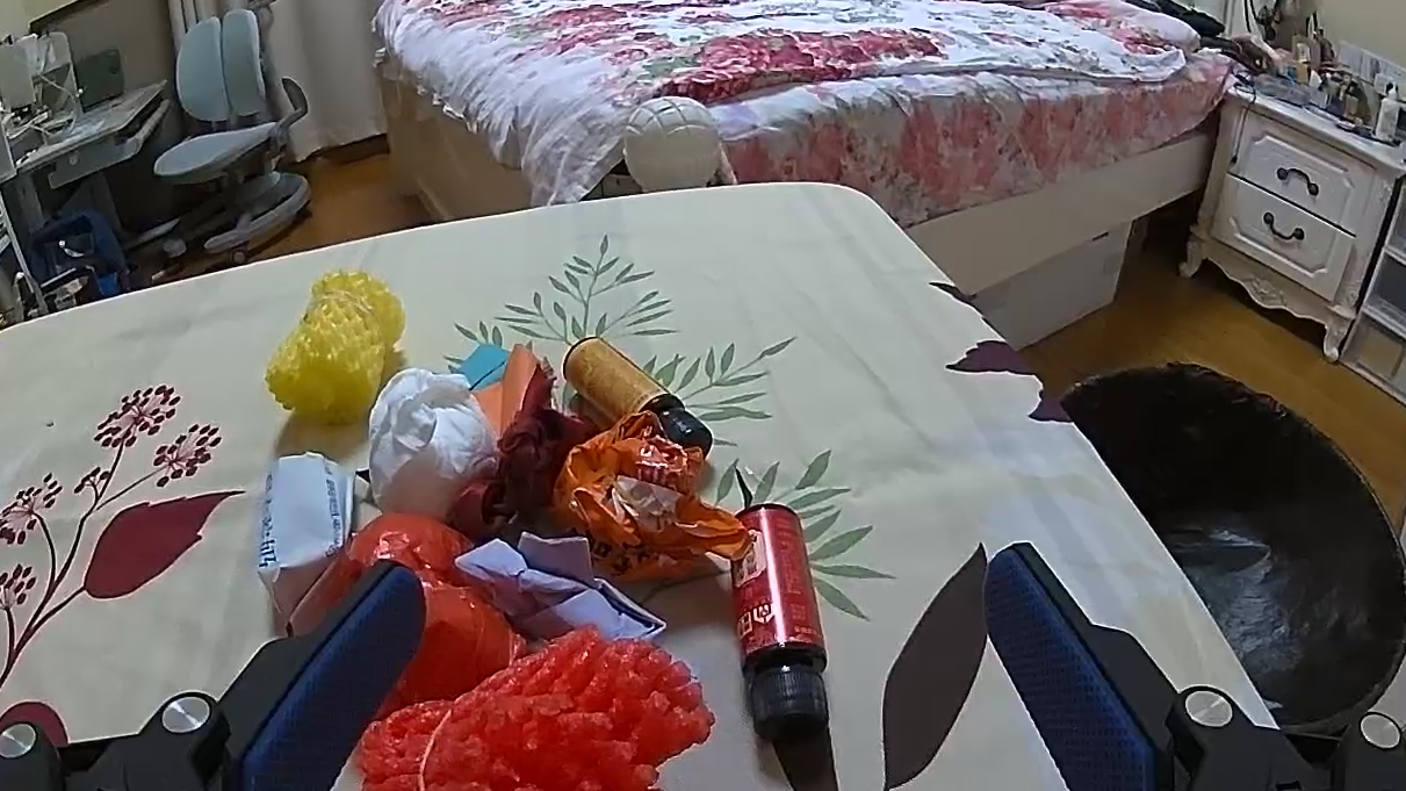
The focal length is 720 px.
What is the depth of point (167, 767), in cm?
5.0
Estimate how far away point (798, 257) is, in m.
0.397
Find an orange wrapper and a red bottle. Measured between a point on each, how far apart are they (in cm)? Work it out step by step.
Orange wrapper: at (644, 502), depth ≈ 20.1 cm
Red bottle: at (774, 624), depth ≈ 18.2 cm
Offset across the image ≈ 4.7 cm
Depth offset = 20.1 - 18.2 = 1.9 cm
Total distance = √(offset across the image² + depth offset²) = √(4.7² + 1.9²) = 5.1 cm
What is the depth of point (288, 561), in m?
0.193
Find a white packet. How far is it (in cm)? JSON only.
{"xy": [308, 522], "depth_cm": 21.1}
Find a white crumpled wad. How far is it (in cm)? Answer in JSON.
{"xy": [426, 438], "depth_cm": 22.3}
